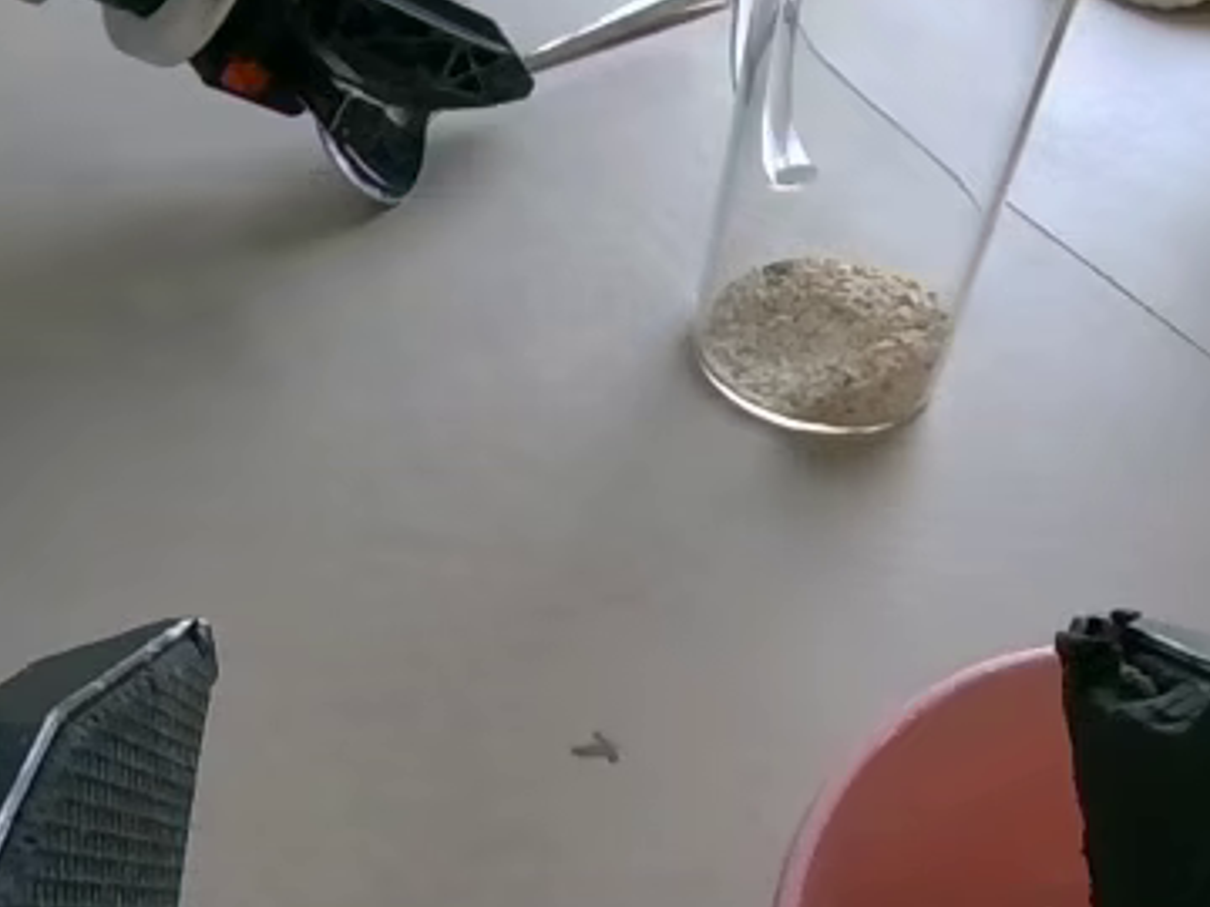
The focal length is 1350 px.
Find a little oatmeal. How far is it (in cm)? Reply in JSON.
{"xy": [825, 337], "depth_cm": 29.1}
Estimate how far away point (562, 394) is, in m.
0.321
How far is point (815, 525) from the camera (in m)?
0.296
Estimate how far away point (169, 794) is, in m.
0.094
